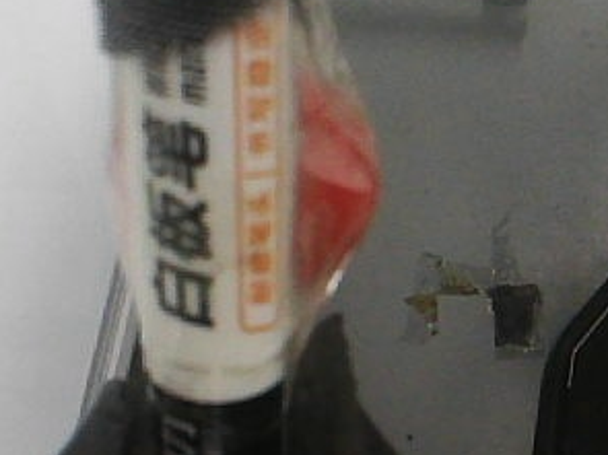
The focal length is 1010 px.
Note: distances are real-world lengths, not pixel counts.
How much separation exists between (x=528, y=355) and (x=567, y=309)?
2.54 inches

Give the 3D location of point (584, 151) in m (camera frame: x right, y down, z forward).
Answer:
(0.310, -0.085, 1.153)

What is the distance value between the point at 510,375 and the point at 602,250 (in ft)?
0.558

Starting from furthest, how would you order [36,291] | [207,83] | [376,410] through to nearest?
[376,410], [36,291], [207,83]

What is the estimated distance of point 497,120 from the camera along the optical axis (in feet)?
3.870

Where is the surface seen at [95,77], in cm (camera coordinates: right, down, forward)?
(-7.9, -5.7, 37.7)

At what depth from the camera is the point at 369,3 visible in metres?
1.255

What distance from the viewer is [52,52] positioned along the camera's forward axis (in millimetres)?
366

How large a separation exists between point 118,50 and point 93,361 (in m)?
0.303

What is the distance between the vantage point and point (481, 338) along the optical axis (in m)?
1.103

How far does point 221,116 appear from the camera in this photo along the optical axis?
86mm

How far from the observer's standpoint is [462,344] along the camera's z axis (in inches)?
43.42

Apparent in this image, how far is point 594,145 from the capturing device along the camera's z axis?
1.153 m

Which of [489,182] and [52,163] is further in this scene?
[489,182]

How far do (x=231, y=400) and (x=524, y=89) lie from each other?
1131 mm

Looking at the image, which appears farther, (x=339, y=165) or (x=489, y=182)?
(x=489, y=182)

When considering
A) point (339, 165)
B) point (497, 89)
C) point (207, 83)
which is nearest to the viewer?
point (207, 83)

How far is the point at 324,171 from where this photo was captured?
0.339ft

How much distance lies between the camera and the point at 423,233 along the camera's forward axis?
115.1 centimetres

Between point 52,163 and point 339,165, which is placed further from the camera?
point 52,163

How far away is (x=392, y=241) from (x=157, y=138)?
1.073 m

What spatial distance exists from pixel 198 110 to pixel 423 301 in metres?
1.053

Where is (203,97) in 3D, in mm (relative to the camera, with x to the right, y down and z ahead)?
(-9, -11, 85)
